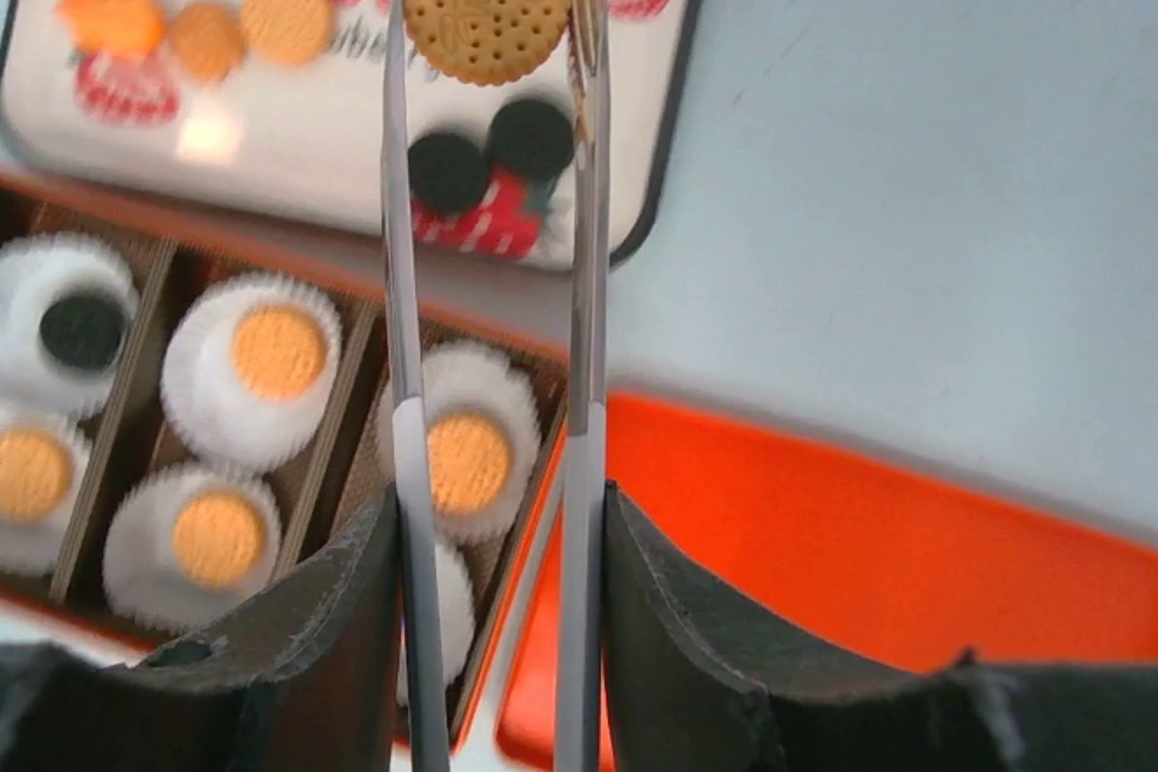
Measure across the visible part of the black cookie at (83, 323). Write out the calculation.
Physical size ≈ 4.2 cm
Edges: (68, 366), (95, 292)
Size in the image = √((95 − 68)² + (366 − 292)²) = 79 px
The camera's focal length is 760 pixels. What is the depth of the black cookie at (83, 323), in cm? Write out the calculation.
Distance from the camera = focal length × physical size ÷ size in the image = 760 × 4.2 ÷ 79 = 40.4 cm
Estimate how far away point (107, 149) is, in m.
0.404
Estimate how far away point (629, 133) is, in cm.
39.1
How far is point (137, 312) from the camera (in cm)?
36.2
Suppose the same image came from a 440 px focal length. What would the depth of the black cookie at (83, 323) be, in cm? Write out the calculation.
Distance from the camera = focal length × physical size ÷ size in the image = 440 × 4.2 ÷ 79 = 23.4 cm
